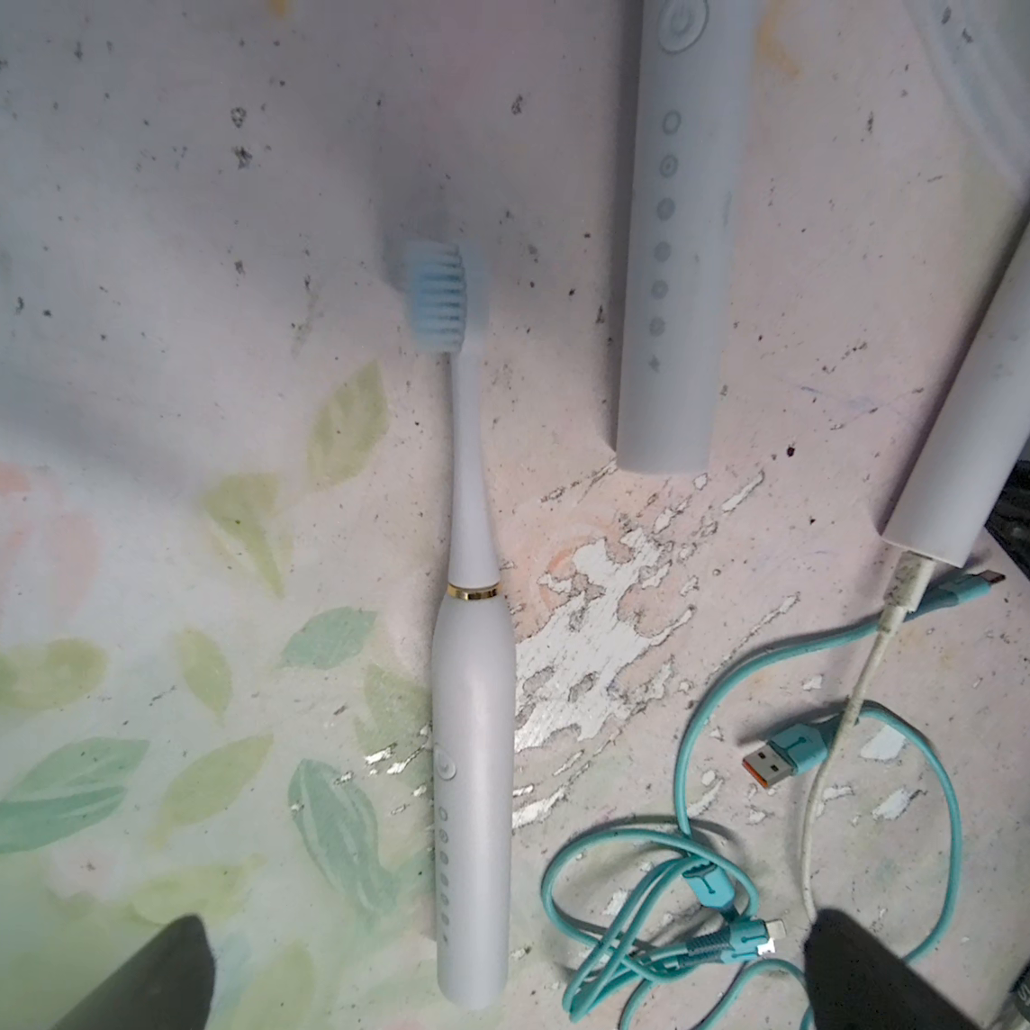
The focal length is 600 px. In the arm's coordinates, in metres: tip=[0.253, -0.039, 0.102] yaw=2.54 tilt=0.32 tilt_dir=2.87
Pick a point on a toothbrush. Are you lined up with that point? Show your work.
Toothbrush: at (446, 272)
Going straight down, the gripper lands at: (413, 651)
Offset right in the picture ≈ 0.009 m
Offset up in the picture ≈ 0.092 m
Picture right, in the arm's axes = (cos(yaw), sin(yaw)) = (cos(2.54), sin(2.54)) = (-0.824, 0.566)
Picture up, in the arm's axes = (-sin(yaw), cos(yaw)) = (-0.566, -0.824)
Move = offset right × picture right + offset up × picture up = 0.009 × (-0.824, 0.566) + 0.092 × (-0.566, -0.824) = (-0.059, -0.071) m
Target = tip + move = (0.253, -0.039) + (-0.059, -0.071) = (0.194, -0.110) m
Length of the move = √((-0.059)² + (-0.071)²) = 0.092 m
Lined up (within 0.02 m)? 0.092 ≥ 0.02, so no
